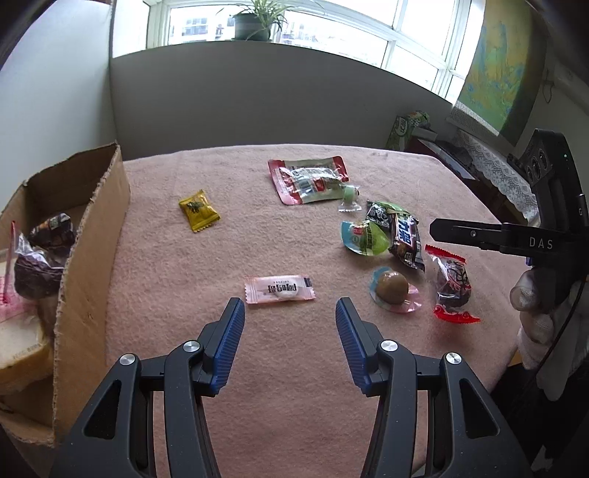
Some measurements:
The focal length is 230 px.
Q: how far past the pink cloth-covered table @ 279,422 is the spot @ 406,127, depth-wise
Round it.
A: 69 cm more distance.
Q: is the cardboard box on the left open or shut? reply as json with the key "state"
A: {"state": "open"}
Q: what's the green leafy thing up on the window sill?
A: a potted plant
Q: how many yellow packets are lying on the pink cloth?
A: just one
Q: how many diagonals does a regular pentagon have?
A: five
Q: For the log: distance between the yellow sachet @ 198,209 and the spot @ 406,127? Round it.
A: It comes to 96 cm.
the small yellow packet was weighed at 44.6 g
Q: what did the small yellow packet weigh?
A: 44.6 g
